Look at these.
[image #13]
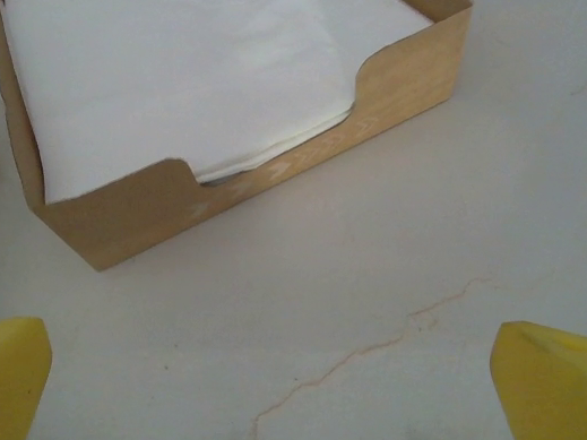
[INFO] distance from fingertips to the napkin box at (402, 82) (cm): 15.4
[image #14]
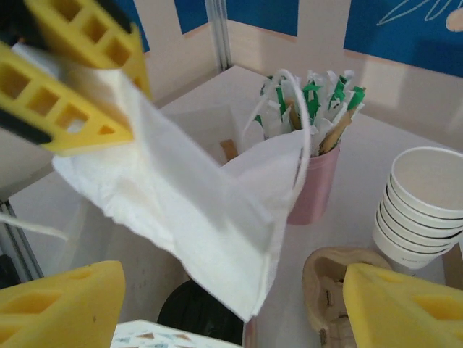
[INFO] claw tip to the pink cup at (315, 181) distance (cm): 33.3
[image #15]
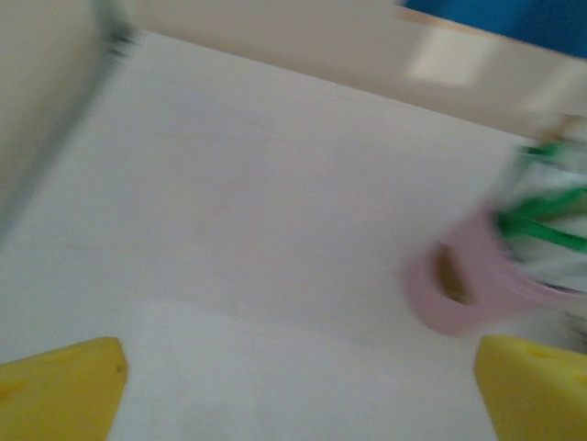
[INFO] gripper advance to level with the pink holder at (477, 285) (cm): 18.2
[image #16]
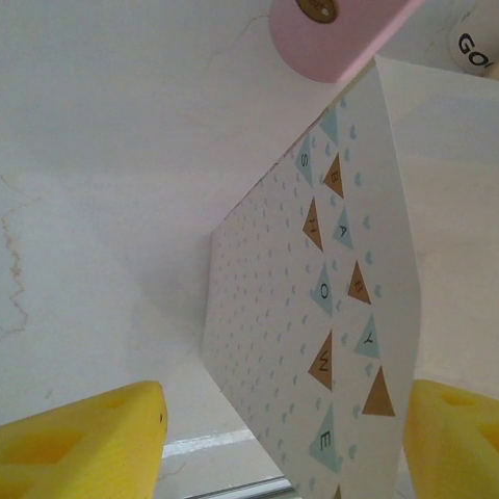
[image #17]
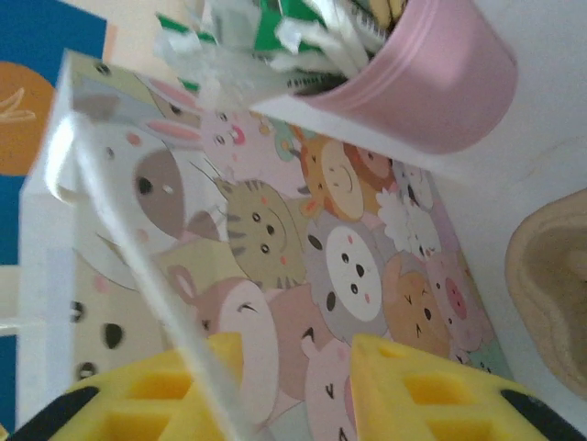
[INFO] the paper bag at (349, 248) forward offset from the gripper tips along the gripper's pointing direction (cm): 9.7
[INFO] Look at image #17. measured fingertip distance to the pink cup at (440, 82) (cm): 18.1
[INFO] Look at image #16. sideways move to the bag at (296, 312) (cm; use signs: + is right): +0.5
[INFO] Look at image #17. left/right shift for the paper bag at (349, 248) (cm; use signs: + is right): +2.8
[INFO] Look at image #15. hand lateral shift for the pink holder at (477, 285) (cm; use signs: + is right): +15.3
